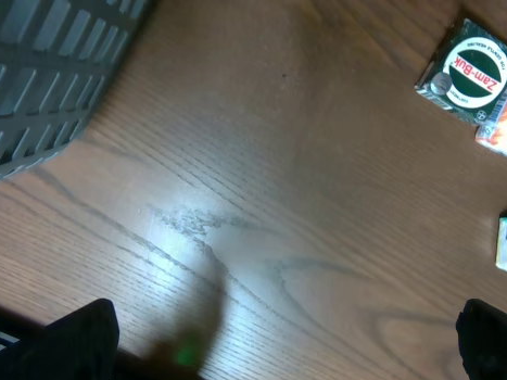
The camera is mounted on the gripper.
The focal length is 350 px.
The green Zam-Buk box width? Answer: About 7.0 centimeters.
